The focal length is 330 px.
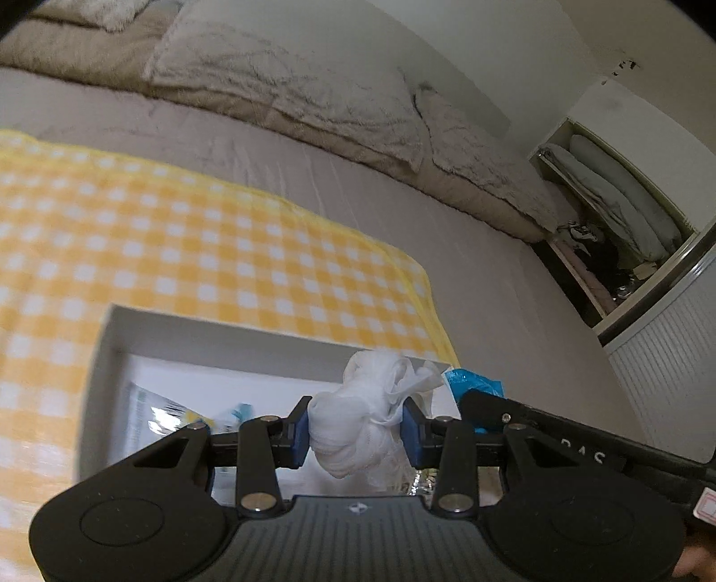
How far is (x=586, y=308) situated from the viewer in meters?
1.077

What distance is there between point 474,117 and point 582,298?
0.834 meters

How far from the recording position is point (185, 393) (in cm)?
20.8

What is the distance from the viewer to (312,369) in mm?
271

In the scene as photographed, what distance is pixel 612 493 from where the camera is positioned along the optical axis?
0.167ft

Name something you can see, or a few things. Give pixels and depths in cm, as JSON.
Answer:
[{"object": "yellow checked blanket", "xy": [202, 233], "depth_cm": 31.3}, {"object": "bunched white cloth", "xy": [358, 421], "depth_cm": 13.1}, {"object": "white box", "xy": [96, 372], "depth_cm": 14.3}, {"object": "grey bed sheet", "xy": [515, 278], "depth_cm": 83.1}]

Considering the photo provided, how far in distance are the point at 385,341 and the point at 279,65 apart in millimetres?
616

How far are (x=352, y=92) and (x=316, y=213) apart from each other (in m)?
0.423

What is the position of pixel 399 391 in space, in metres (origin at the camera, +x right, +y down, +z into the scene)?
(0.018, 0.027, 0.138)

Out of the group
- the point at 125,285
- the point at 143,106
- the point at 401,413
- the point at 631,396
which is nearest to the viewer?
the point at 401,413

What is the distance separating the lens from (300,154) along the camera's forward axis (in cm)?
59.0

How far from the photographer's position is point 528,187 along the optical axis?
102.6 cm

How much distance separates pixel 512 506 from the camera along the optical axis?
0.055 meters

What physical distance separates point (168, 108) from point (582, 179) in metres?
1.397

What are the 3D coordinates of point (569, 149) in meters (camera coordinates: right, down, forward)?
(1.008, -0.844, 1.180)

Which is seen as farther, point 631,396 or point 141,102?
point 631,396

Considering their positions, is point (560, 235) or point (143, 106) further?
point (560, 235)

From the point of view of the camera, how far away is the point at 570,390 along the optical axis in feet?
2.006
